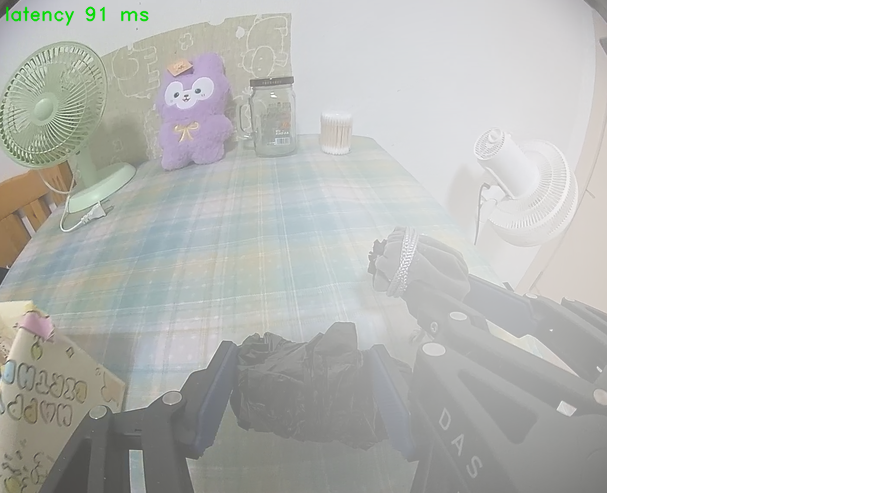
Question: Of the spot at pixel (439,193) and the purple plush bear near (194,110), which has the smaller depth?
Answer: The purple plush bear near (194,110)

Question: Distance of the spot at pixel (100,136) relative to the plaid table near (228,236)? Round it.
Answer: 49 centimetres

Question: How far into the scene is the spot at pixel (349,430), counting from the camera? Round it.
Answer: 10 centimetres

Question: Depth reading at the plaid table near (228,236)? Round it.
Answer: 27 centimetres

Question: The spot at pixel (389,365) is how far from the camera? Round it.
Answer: 9 centimetres

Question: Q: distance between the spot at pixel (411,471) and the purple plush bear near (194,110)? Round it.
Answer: 52 centimetres

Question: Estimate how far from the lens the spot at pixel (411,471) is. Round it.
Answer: 10 centimetres

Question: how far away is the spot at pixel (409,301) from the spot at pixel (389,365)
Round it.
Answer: 5 centimetres

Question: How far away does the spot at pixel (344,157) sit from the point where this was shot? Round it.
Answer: 44 centimetres

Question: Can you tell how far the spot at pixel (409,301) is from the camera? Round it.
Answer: 13 centimetres

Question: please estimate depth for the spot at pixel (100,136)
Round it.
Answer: 44 centimetres

